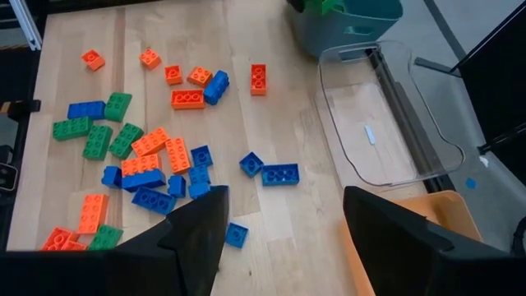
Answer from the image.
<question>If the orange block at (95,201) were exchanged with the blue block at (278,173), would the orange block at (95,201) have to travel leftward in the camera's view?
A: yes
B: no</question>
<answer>B</answer>
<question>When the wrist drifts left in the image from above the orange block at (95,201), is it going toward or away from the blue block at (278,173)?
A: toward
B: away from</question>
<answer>B</answer>
